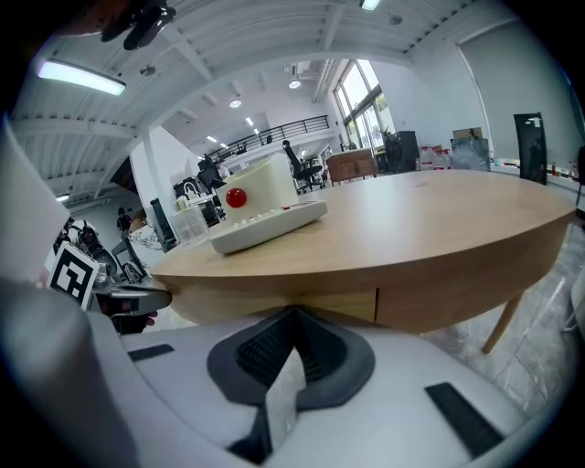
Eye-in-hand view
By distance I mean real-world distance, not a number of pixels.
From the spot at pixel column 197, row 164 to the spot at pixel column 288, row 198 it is 264.1 centimetres.
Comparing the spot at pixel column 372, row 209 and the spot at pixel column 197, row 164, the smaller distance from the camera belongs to the spot at pixel column 372, row 209.
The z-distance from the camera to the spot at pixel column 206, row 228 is 25.7 centimetres.
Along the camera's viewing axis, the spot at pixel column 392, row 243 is 7.3 centimetres out.
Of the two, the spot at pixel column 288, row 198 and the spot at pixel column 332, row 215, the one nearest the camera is the spot at pixel column 332, row 215.
